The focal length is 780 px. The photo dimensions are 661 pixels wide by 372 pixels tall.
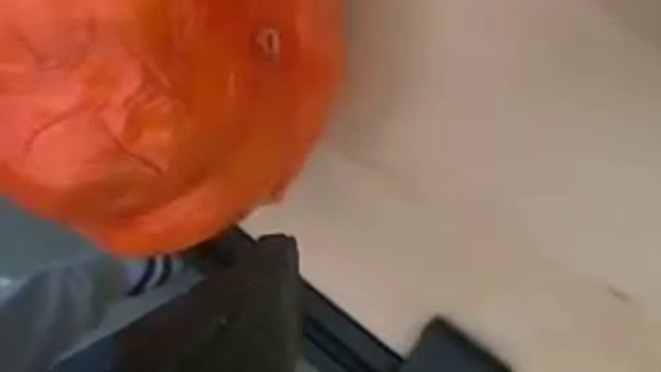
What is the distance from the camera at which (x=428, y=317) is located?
0.199 metres

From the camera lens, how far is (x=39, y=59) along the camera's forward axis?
0.418 ft

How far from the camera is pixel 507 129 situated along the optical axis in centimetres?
17.4

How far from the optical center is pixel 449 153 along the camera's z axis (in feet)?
0.596

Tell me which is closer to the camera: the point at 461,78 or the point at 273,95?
the point at 273,95

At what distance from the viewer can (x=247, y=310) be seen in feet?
0.281

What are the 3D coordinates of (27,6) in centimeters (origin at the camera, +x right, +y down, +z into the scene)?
(-4.6, -2.8, 12.7)

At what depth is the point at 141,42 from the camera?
12.6 cm

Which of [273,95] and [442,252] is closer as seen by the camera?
[273,95]

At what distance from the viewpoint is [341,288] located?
207mm

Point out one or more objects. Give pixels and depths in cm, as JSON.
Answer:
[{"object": "orange-red pepper", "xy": [133, 32], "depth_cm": 12.5}]

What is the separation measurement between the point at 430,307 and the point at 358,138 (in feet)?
0.153

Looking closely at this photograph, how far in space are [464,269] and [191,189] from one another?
0.262 ft

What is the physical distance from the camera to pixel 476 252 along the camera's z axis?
18.8 cm

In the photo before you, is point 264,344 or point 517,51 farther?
point 517,51

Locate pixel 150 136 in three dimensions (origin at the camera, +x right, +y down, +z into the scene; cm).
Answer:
(-2.8, -0.8, 12.9)

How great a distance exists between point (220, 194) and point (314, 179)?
0.199 feet

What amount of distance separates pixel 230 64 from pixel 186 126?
0.045ft
